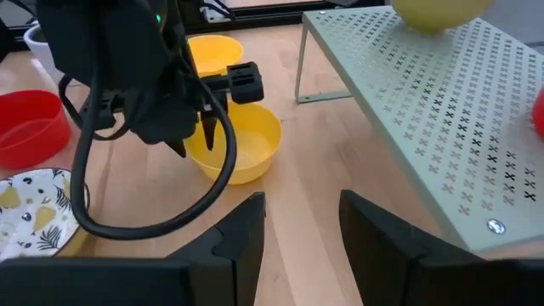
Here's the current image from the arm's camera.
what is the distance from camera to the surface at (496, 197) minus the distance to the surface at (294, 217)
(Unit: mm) -140
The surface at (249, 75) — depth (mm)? 275
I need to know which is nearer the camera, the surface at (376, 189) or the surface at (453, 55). surface at (453, 55)
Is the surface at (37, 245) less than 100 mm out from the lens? No.
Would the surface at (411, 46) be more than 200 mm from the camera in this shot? Yes.
